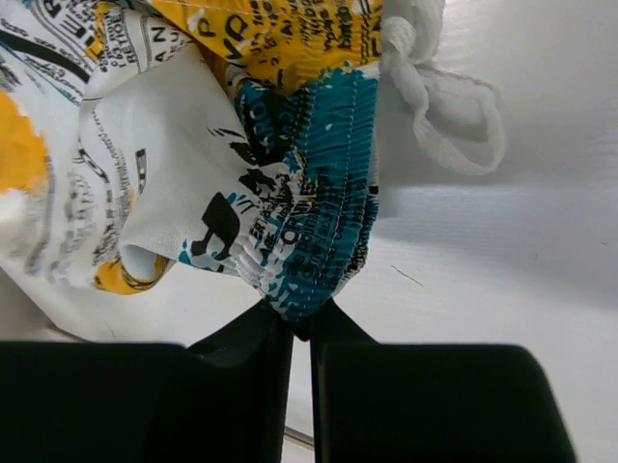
(1) Which is at a greater distance from the camera, point (542, 292) or point (327, 156)?
Solution: Point (542, 292).
(2) Compared with point (241, 243), is point (141, 54) farther from the camera? Write 1 for yes and 0 for no.
Solution: 1
(3) Estimate depth: point (404, 176).
Solution: 15.3cm.
(4) What depth would a depth sensor at the camera report for point (490, 204)?
Solution: 14.3cm.
(5) what depth is point (501, 334) at
Solution: 18.0cm.
(6) What is the direct line distance between point (404, 176) and point (490, 204)?
Solution: 3.4cm.
(7) What's the length of the vector from point (141, 54) to point (501, 334)?
Solution: 19.7cm.
(8) Tell me the distance between point (241, 243) and point (327, 156).
Solution: 3.7cm.
